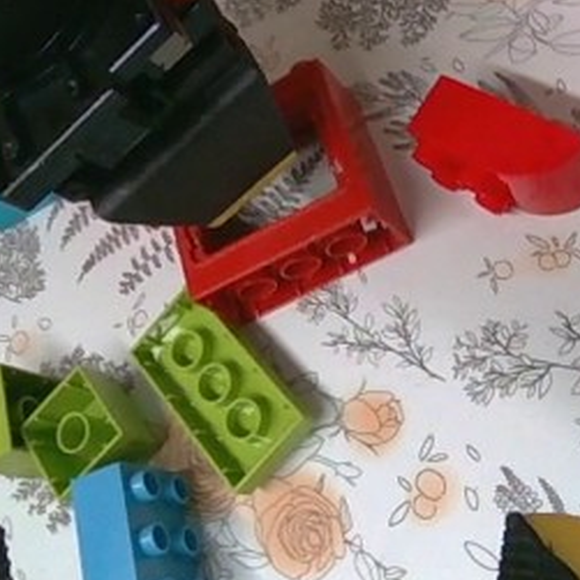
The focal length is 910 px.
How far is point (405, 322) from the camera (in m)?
0.27
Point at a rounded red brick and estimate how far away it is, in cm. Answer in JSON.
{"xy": [495, 149], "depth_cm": 24.1}
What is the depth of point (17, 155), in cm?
21.7
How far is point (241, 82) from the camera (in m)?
0.23
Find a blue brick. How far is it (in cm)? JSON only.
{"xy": [146, 576], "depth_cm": 25.5}
